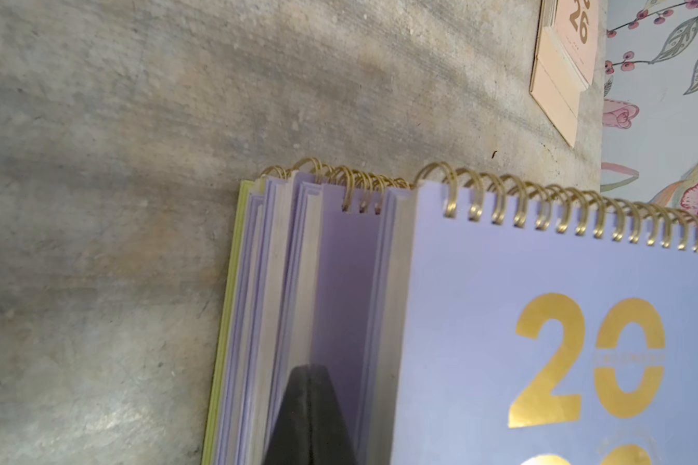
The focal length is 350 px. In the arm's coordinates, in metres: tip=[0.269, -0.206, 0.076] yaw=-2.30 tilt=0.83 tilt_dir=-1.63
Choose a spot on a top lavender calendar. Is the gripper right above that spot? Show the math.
Top lavender calendar: at (572, 346)
Where the gripper would land: (246, 345)
Gap right in the image ≈ 0.084 m
Gap up in the image ≈ 0.000 m
Image right, in the arm's axes = (cos(yaw), sin(yaw)) = (cos(-2.30), sin(-2.30)) = (-0.666, -0.746)
Image up, in the arm's axes = (-sin(yaw), cos(yaw)) = (0.746, -0.666)
Move = gap right × image right + gap up × image up = 0.084 × (-0.666, -0.746) + 0.000 × (0.746, -0.666) = (-0.056, -0.063) m
Goal = tip + move = (0.269, -0.206) + (-0.056, -0.063) = (0.213, -0.269) m
Distance to move = √((-0.056)² + (-0.063)²) = 0.084 m
Lined up (within 0.02 m)? 0.084 ≥ 0.02, so no
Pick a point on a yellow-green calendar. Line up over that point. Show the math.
Yellow-green calendar: at (231, 319)
Where the gripper would land: (246, 345)
Gap right in the image ≈ 0.004 m
Gap up in the image ≈ 0.003 m
Image right, in the arm's axes = (cos(yaw), sin(yaw)) = (cos(-2.30), sin(-2.30)) = (-0.666, -0.746)
Image up, in the arm's axes = (-sin(yaw), cos(yaw)) = (0.746, -0.666)
Move = gap right × image right + gap up × image up = 0.004 × (-0.666, -0.746) + 0.003 × (0.746, -0.666) = (0.000, -0.005) m
Goal = tip + move = (0.269, -0.206) + (0.000, -0.005) = (0.269, -0.211) m
Distance to move = √(0.000² + (-0.005)²) = 0.005 m
Already lined up (within 0.02 m)? 0.005 < 0.02, so yes
